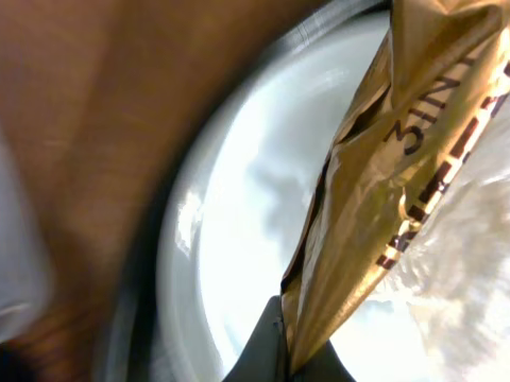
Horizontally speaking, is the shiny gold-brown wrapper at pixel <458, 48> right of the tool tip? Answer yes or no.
yes
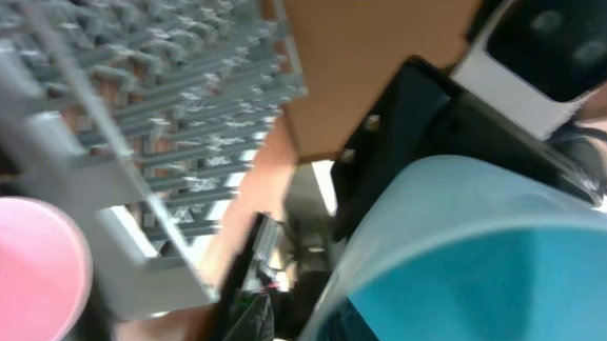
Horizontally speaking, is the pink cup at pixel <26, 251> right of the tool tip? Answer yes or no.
no
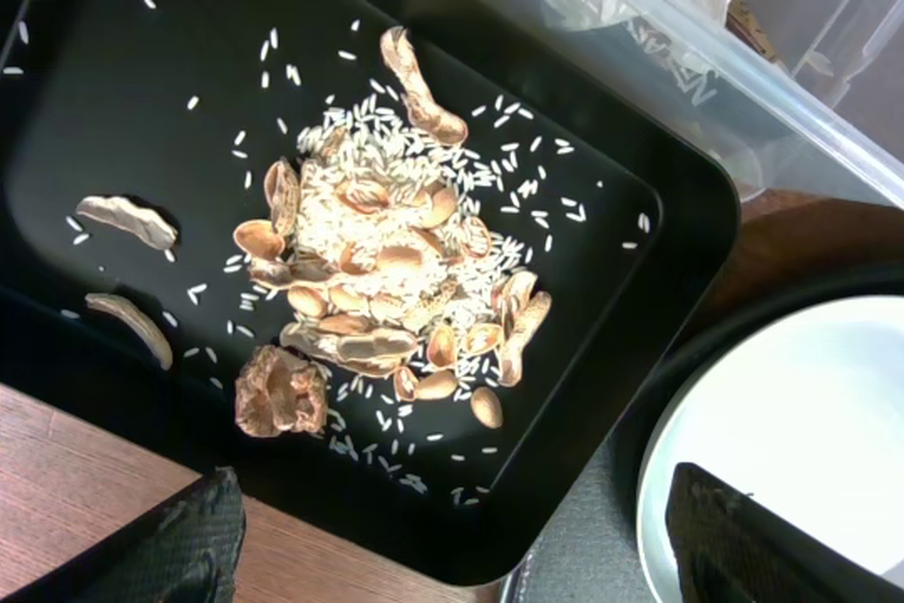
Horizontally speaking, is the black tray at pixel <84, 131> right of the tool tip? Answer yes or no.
no
